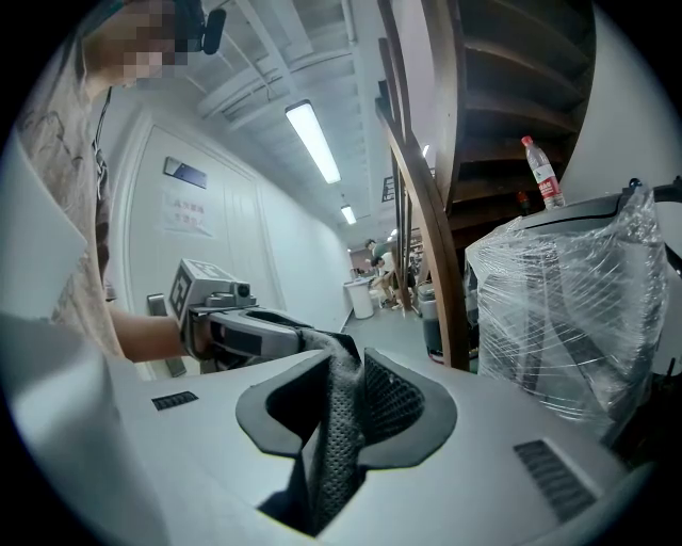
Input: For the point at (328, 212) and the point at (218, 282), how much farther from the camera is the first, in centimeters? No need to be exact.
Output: 359 centimetres.
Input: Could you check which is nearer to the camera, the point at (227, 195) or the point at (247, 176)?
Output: The point at (227, 195).
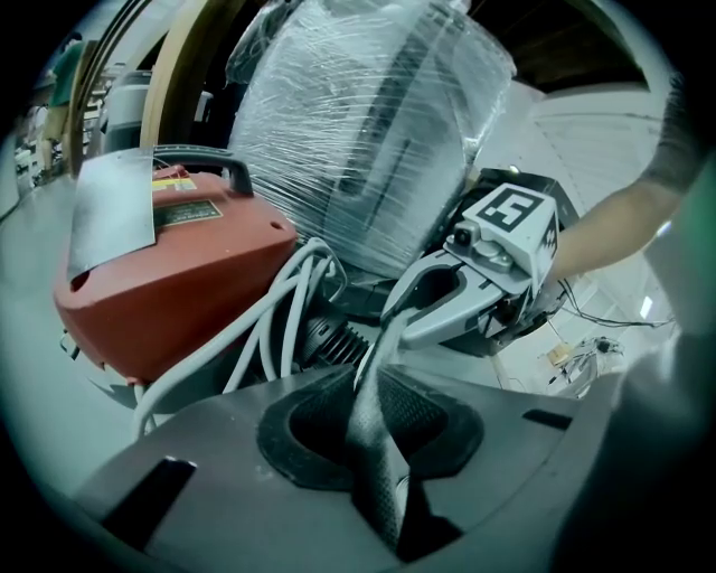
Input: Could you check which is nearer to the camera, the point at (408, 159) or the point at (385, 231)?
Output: The point at (408, 159).
